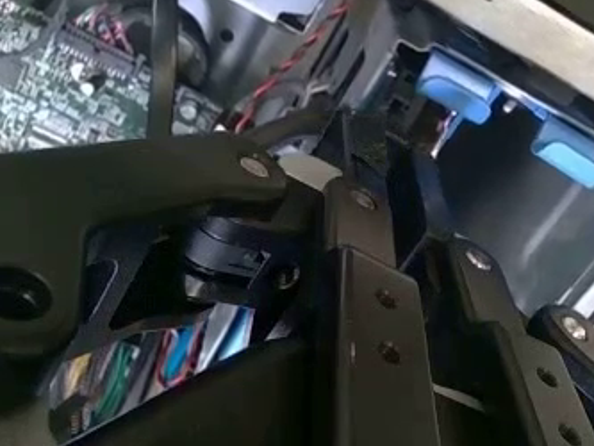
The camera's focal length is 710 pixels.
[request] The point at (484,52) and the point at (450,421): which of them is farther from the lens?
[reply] the point at (484,52)
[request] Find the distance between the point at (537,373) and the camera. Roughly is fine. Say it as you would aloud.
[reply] nine centimetres
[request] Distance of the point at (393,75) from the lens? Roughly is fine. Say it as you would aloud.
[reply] fifteen centimetres
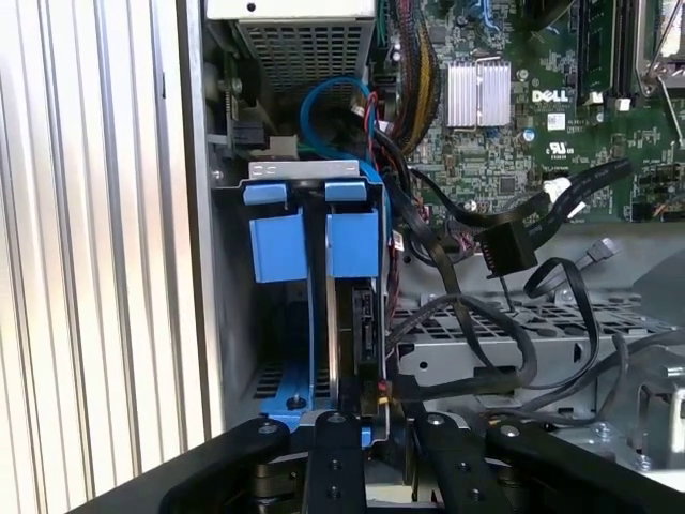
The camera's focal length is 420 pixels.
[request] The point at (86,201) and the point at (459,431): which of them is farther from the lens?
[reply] the point at (86,201)
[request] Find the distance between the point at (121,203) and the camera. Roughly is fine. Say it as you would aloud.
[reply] thirty-two centimetres
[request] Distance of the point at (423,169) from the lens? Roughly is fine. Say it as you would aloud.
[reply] thirty centimetres
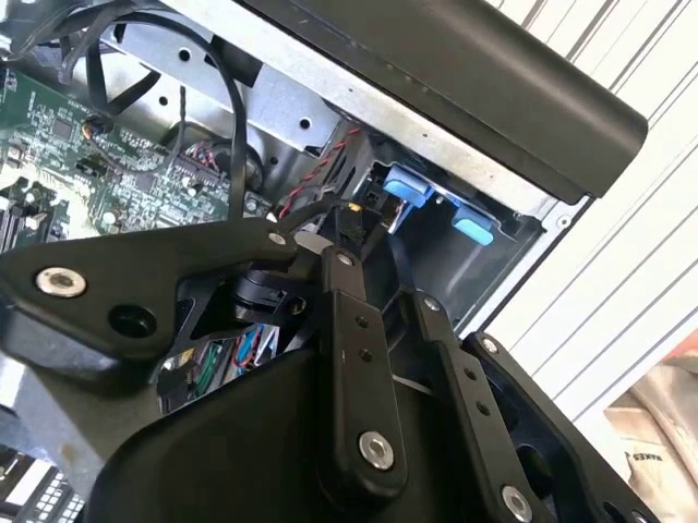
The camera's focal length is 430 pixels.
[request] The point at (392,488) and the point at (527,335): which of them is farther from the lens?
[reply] the point at (527,335)
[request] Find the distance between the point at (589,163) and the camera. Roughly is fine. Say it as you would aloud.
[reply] fourteen centimetres
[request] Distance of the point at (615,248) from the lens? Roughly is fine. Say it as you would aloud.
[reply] thirty-five centimetres
